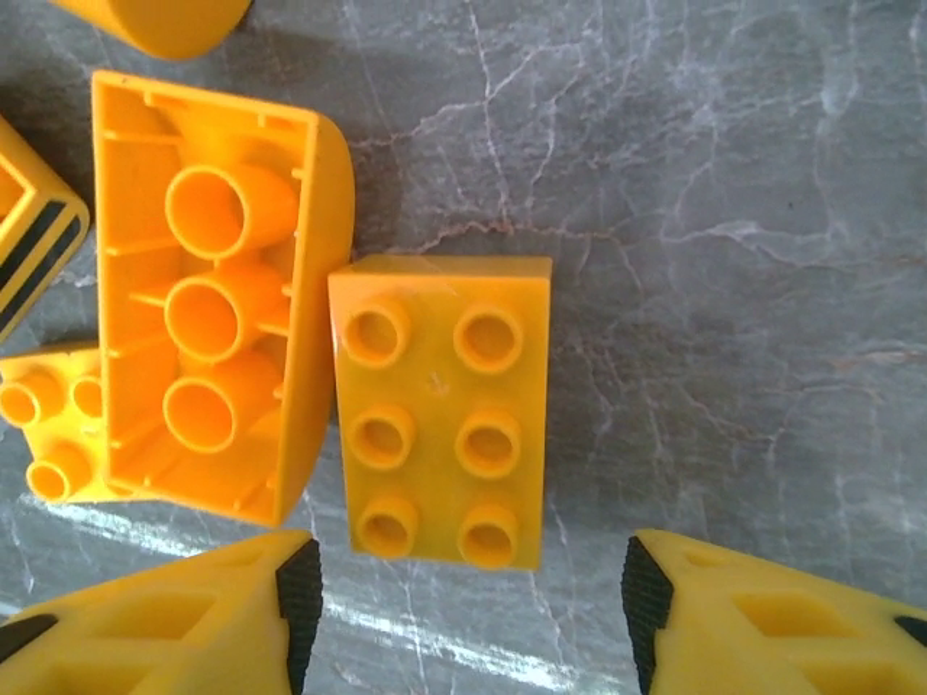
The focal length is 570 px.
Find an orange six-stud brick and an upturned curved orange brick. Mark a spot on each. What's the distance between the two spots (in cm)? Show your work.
Orange six-stud brick: pixel (442, 413), depth ~ 8.4 cm
Upturned curved orange brick: pixel (219, 290), depth ~ 8.1 cm
Offset across the image ~ 3.7 cm
Depth offset = 8.4 - 8.1 = 0.3 cm
Distance = sqrt(offset across the image**2 + depth offset**2) = sqrt(3.7**2 + 0.3**2) = 3.7 cm
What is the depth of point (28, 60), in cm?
9.8
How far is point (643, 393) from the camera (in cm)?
9.8
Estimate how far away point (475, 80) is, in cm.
8.8
